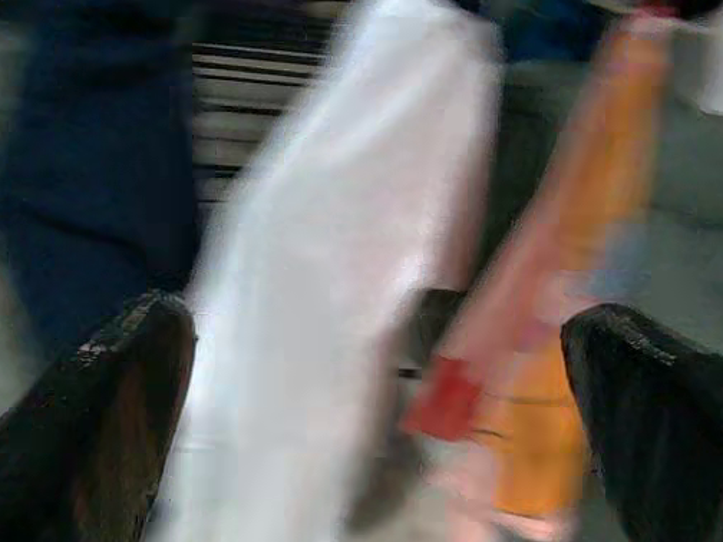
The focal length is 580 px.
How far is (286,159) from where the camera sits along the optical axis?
389mm

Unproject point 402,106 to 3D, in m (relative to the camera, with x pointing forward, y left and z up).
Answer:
(0.489, -0.033, 0.135)

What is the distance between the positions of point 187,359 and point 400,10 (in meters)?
0.403

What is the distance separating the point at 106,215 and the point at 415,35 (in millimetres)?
278

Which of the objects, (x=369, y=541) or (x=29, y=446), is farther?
(x=369, y=541)

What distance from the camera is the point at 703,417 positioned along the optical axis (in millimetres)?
70

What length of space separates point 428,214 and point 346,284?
0.453ft

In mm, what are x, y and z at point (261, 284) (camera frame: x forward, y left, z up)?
(415, 71, -10)

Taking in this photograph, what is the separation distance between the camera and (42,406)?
6.4cm

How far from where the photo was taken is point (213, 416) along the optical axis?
0.437 meters

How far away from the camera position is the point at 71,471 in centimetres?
5.9

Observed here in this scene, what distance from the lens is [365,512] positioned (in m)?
0.937

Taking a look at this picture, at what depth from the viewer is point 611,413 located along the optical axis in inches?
3.48

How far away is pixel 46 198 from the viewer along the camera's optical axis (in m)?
0.394

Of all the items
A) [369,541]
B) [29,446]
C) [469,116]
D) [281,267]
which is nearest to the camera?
[29,446]

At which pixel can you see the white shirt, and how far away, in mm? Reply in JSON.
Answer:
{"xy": [330, 278], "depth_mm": 496}

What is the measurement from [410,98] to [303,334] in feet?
0.717

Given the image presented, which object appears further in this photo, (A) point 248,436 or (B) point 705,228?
(B) point 705,228
